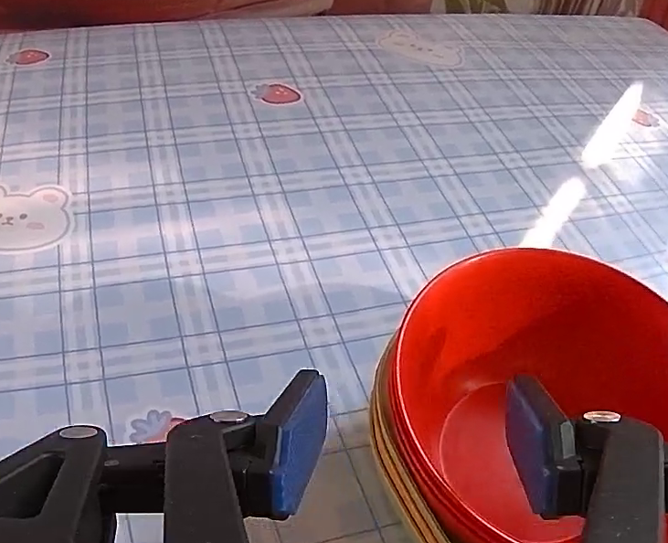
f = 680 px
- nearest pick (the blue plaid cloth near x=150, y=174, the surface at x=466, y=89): blue plaid cloth near x=150, y=174
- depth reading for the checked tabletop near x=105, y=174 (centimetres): 35.5
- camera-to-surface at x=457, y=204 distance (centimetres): 37.6
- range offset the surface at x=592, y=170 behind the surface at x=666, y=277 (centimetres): 6.4
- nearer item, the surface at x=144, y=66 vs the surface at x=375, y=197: surface at x=375, y=197
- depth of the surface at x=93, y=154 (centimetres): 36.6
